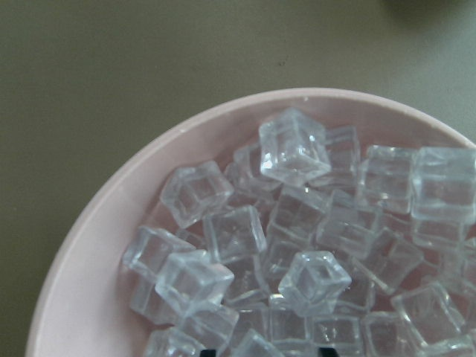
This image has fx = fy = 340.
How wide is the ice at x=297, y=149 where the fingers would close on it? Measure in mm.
26 millimetres
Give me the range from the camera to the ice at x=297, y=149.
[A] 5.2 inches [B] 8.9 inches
[A]
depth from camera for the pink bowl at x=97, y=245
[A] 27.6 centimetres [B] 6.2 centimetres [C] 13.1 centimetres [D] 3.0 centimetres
[C]
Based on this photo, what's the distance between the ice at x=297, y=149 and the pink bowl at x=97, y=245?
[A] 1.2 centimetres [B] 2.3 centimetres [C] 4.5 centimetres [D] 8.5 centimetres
[D]
